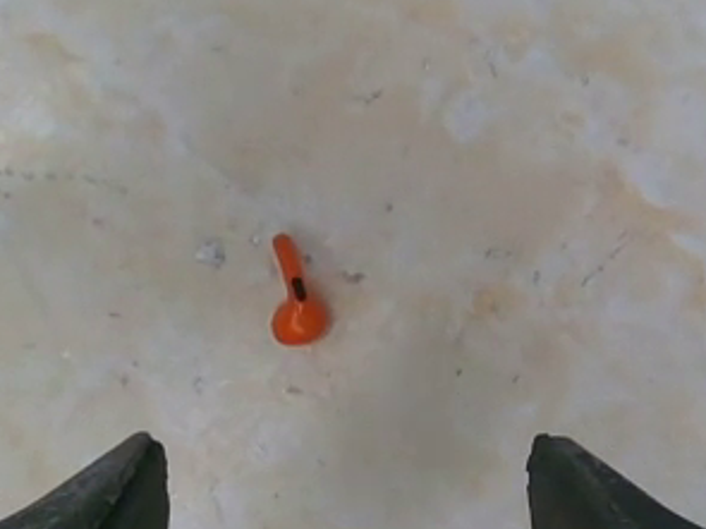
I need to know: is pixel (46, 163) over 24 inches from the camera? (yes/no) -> no
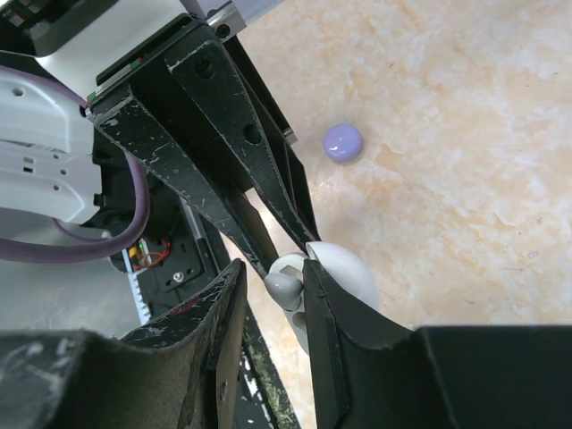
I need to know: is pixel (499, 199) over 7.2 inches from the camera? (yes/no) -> yes
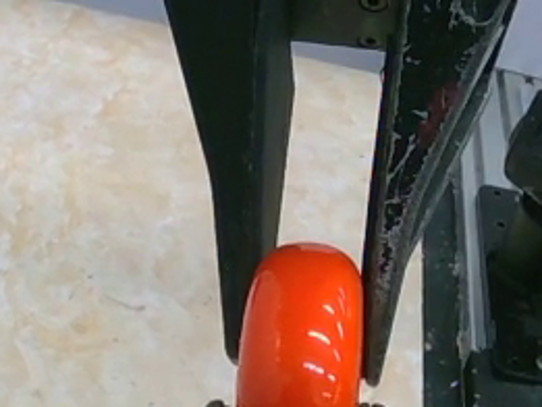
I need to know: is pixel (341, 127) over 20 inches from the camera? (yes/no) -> yes
